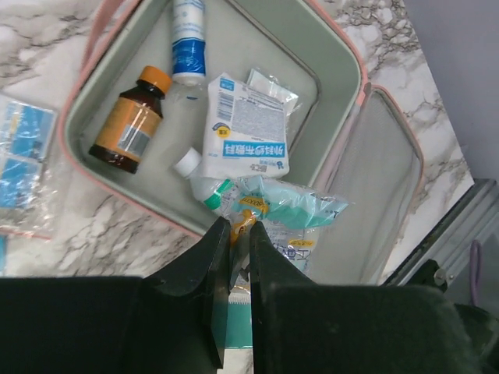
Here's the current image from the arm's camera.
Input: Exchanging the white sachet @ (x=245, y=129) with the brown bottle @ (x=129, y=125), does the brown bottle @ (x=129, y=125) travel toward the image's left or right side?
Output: right
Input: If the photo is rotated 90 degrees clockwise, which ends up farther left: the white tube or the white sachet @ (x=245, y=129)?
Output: the white sachet
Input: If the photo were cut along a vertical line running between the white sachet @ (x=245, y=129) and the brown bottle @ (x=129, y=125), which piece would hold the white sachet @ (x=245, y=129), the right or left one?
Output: right
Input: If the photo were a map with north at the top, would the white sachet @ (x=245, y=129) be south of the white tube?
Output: yes
